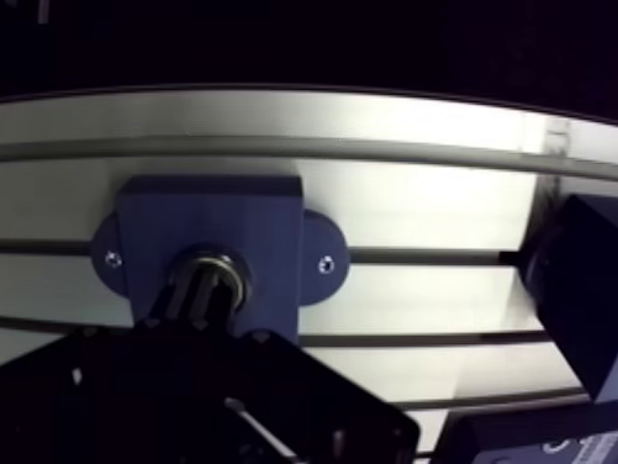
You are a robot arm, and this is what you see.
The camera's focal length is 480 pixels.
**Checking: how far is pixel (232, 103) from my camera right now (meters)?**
0.19 meters

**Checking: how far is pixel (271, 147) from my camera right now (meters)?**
0.20 meters

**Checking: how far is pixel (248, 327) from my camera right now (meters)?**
0.20 meters

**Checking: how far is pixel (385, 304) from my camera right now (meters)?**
0.23 meters

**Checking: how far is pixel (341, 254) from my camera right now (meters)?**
0.21 meters

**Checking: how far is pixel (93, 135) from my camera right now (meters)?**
0.19 meters

